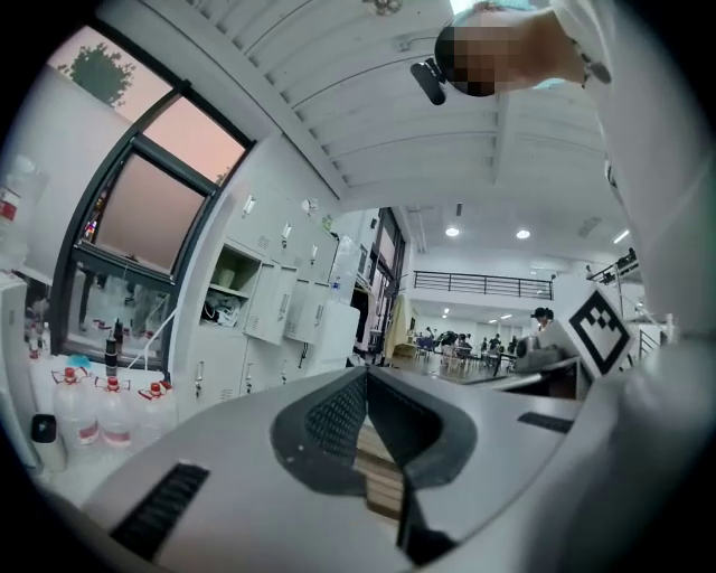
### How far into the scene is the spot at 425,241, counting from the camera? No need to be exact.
Roughly 6.65 meters from the viewpoint.

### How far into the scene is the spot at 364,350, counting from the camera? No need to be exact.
Roughly 2.53 meters from the viewpoint.

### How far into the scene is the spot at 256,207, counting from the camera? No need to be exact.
Roughly 0.82 meters from the viewpoint.

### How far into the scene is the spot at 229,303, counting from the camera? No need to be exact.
Roughly 0.88 meters from the viewpoint.

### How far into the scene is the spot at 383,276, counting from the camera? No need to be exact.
Roughly 4.93 meters from the viewpoint.

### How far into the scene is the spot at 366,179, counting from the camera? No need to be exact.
Roughly 1.98 meters from the viewpoint.

